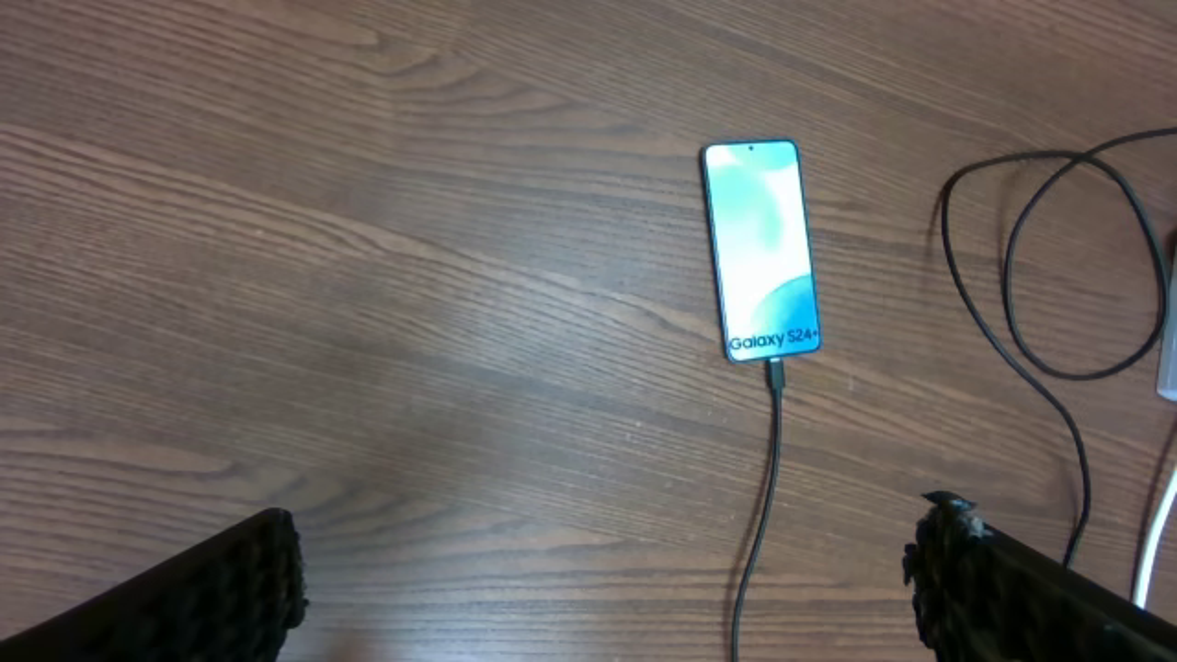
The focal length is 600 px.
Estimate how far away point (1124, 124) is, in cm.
51.7
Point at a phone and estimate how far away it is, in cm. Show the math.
Position in the image: (749, 166)
Opposite edges: (748, 143), (775, 356)
Apparent size = sqrt((775 - 748)**2 + (356 - 143)**2) = 215 px
True size ~ 15.5 cm
Distance from the camera = focal length * true size / apparent size = 600 * 15.5 / 215 = 43.3 cm
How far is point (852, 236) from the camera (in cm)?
45.6
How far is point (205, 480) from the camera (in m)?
0.357
